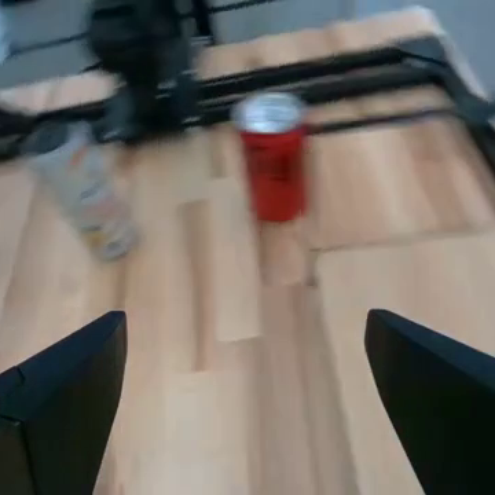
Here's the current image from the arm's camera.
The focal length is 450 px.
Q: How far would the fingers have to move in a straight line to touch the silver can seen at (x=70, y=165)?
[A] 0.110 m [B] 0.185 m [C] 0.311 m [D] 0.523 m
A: [C] 0.311 m
